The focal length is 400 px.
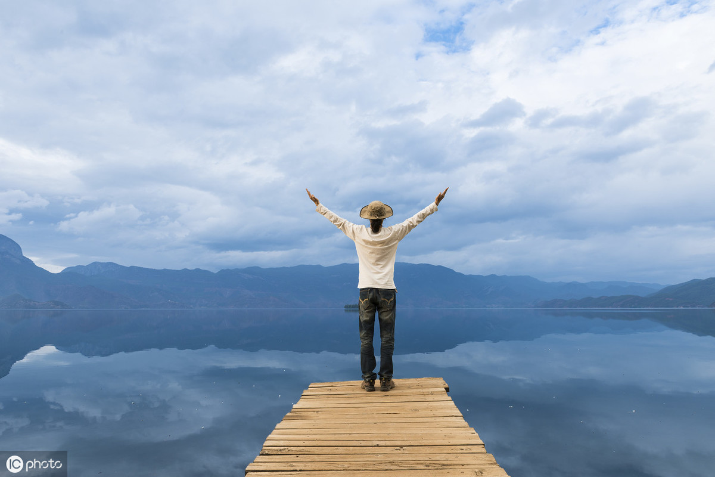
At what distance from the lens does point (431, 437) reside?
6.26m

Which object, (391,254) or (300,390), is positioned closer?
(391,254)

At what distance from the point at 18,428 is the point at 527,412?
24.4m

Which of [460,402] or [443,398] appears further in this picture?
[460,402]

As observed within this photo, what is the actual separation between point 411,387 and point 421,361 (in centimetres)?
2600

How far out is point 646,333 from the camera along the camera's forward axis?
63.1 metres

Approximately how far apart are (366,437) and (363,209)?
16.0ft

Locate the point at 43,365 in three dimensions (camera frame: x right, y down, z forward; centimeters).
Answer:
(-2811, 1133, 3547)

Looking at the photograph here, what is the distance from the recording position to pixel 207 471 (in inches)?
559

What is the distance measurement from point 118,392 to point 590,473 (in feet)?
85.2

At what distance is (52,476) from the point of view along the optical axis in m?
14.1

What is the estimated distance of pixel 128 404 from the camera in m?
22.2

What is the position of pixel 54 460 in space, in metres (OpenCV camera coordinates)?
(-11.58, 8.46, 15.16)

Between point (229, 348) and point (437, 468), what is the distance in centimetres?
4560

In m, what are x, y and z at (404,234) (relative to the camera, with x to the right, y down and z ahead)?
(1.10, -0.10, 9.24)

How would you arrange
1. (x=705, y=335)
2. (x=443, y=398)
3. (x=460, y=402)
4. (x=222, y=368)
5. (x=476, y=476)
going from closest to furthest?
(x=476, y=476), (x=443, y=398), (x=460, y=402), (x=222, y=368), (x=705, y=335)

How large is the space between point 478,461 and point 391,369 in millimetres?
4021

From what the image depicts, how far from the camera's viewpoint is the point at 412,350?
4116 centimetres

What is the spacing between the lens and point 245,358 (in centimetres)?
3862

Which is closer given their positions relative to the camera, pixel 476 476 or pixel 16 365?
pixel 476 476

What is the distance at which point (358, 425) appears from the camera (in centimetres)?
689

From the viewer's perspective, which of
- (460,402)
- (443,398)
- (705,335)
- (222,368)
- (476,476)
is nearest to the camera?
(476,476)

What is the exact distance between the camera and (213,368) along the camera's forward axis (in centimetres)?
3281
